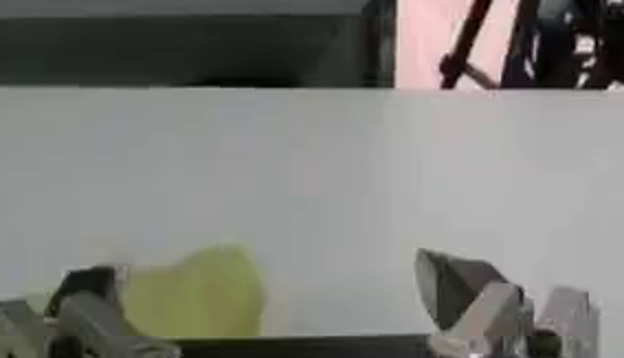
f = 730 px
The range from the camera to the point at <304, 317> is 25.9 cm.
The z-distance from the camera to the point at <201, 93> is 43.0 cm.
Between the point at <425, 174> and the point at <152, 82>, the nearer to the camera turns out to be the point at <425, 174>.
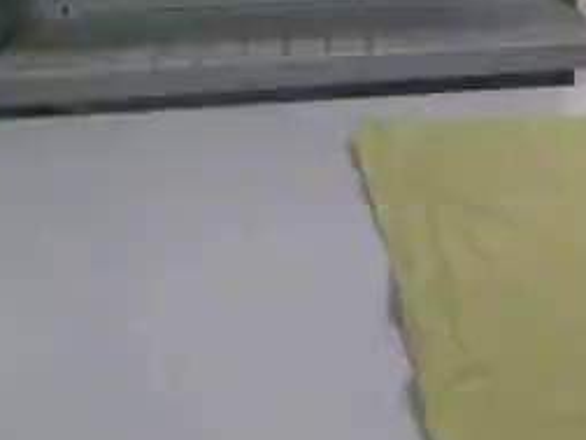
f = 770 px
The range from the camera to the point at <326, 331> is 32.2 cm.
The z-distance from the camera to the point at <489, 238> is 37.9 cm.
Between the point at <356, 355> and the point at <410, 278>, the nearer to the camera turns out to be the point at <356, 355>.
